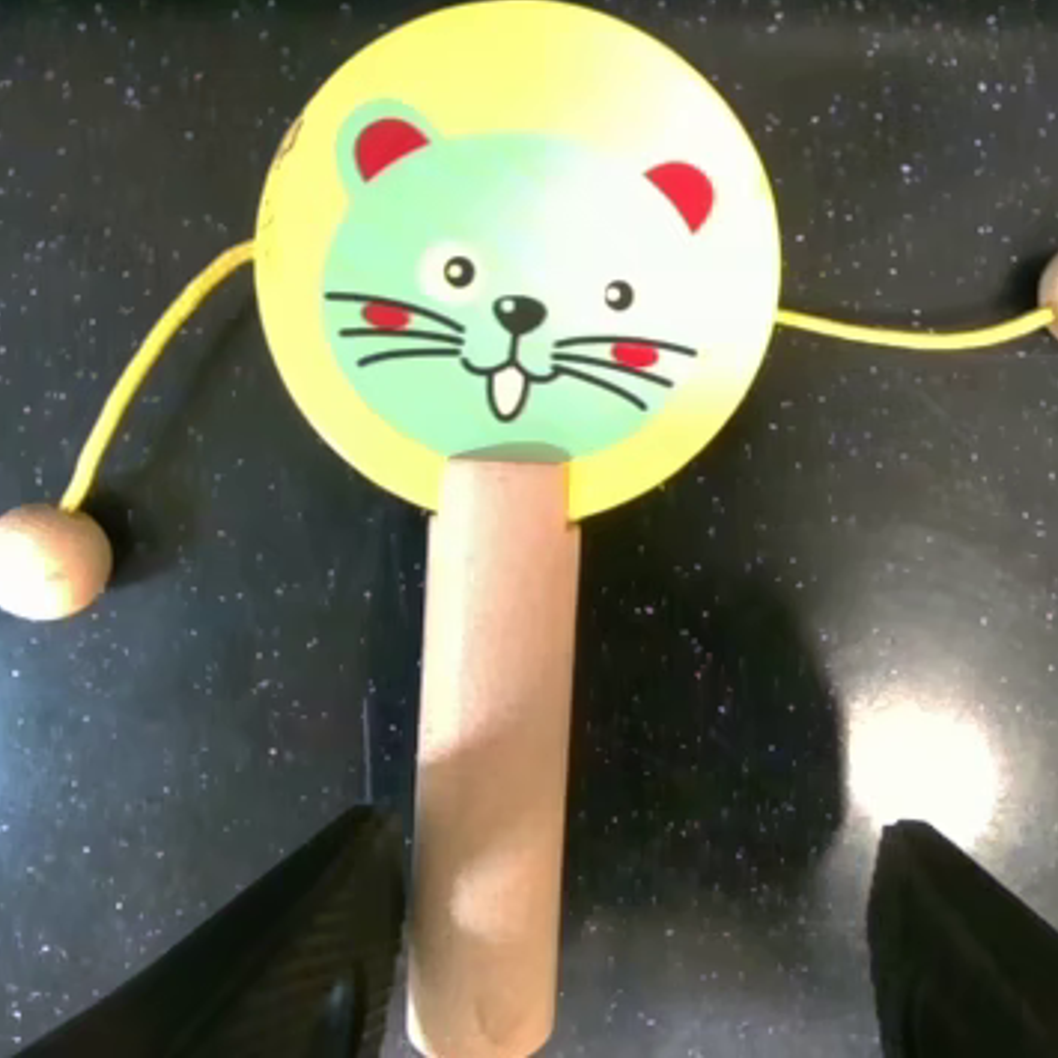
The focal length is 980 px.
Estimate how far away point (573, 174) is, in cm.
10.1
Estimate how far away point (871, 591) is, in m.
0.113
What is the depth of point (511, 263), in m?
0.102
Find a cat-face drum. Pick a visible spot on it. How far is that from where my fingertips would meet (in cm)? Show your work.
Where the fingertips would meet: pixel (638, 831), depth: about 9.9 cm
Cat-face drum: pixel (517, 233), depth: about 10.1 cm
Ahead = object depth - fingertip depth = 10.1 - 9.9 = 0.2 cm
Right of the fingertips: about -1.3 cm
Down from the fingertips: about -6.1 cm
Total distance = sqrt(ahead^2 + right^2 + down^2) = sqrt(0.2^2 + (-1.3)^2 + (-6.1)^2) = 6.2 cm
